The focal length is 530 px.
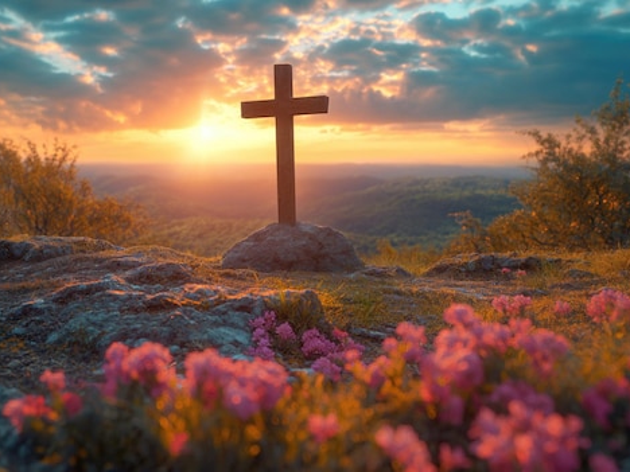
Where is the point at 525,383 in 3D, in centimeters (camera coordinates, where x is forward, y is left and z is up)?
(265, -102, -72)

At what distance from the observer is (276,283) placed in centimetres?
860

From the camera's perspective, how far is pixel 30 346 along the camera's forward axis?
5.04m

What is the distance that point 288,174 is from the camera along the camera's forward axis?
11.4m

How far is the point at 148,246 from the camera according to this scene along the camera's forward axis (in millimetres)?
12316

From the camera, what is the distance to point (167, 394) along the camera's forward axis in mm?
2553

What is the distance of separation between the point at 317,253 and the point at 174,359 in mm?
6825

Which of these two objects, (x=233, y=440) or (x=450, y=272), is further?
(x=450, y=272)

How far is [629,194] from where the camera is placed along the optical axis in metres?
20.7

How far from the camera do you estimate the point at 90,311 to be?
5.59 metres

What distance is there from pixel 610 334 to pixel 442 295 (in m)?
4.62

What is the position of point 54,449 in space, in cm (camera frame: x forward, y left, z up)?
(252, 128, -106)

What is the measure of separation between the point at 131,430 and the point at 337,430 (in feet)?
3.66

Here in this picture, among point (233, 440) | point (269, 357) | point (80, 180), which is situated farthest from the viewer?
point (80, 180)

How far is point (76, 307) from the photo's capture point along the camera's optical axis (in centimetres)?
585

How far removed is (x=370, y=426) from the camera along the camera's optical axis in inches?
100

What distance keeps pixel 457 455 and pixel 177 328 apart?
368cm

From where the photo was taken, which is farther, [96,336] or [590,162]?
[590,162]

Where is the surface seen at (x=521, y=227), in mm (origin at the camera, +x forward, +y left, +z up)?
(25328, -9618, 376)

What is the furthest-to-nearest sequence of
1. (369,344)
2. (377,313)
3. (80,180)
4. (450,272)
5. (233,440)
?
(80,180) → (450,272) → (377,313) → (369,344) → (233,440)

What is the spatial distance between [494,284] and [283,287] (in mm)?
4275

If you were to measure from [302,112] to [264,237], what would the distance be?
2.79 metres
